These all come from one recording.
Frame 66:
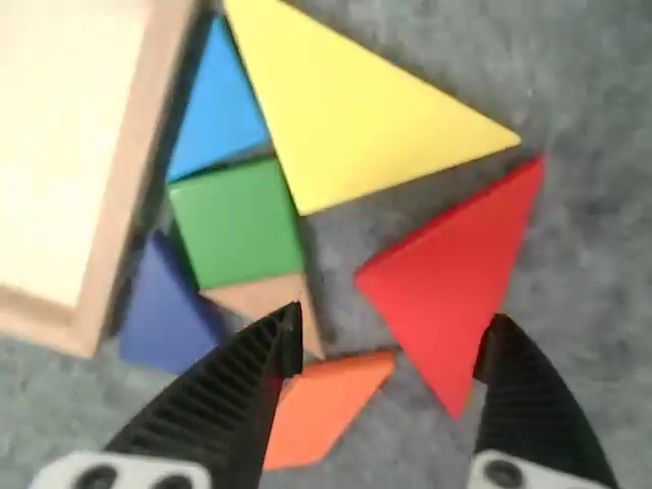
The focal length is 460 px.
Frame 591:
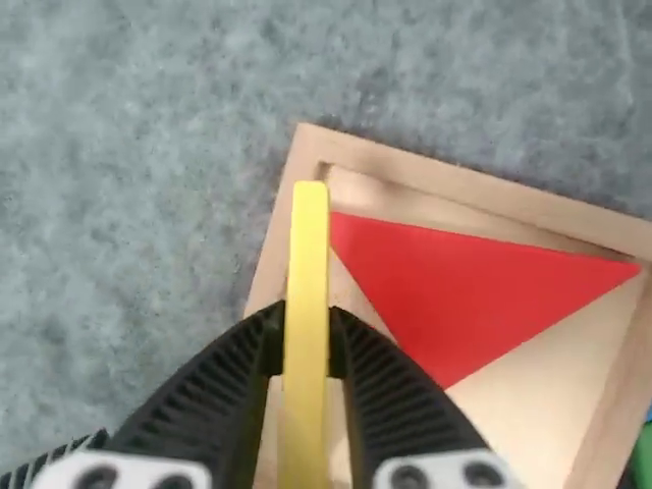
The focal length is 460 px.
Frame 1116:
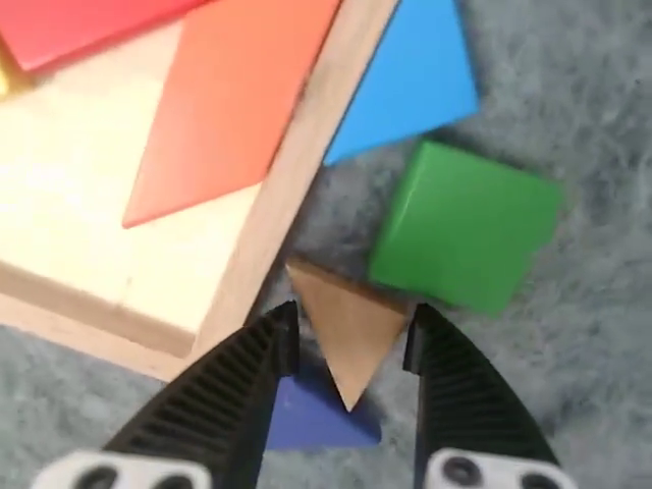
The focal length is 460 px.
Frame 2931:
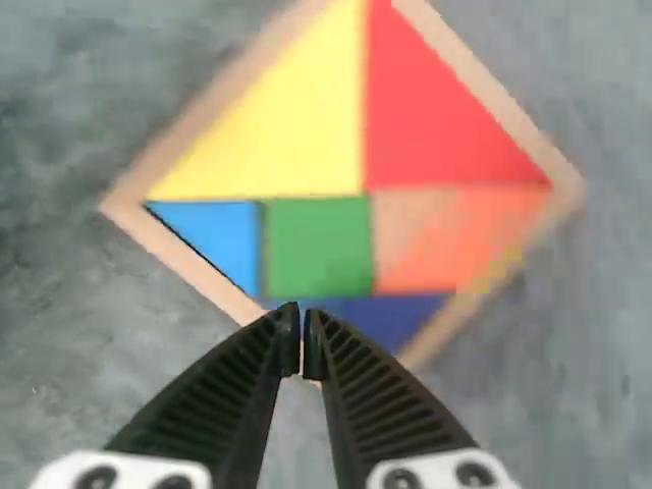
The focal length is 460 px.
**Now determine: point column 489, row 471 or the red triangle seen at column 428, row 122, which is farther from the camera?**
the red triangle seen at column 428, row 122

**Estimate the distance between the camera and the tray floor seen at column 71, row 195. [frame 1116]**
approximately 10.8 cm

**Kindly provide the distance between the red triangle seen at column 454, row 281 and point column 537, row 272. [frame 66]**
approximately 3.2 cm

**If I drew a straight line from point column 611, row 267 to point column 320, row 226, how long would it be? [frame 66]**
approximately 9.9 cm

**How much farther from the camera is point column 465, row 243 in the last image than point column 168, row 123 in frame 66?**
3.1 cm

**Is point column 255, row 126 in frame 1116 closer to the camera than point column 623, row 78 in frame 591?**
yes

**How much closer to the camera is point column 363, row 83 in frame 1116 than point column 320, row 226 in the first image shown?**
5.5 cm

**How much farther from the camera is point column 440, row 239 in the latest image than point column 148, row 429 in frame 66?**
8.4 cm

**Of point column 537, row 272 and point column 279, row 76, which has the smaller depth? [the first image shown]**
point column 279, row 76

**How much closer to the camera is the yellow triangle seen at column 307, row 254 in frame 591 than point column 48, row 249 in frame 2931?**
4.4 cm

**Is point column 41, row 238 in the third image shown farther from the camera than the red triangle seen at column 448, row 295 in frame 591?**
no

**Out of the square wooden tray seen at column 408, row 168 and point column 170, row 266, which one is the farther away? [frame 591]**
point column 170, row 266

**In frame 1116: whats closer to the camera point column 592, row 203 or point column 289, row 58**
point column 289, row 58

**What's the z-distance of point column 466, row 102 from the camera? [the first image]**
approximately 13.6 cm

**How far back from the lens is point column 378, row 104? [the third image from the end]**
approximately 14.4 cm

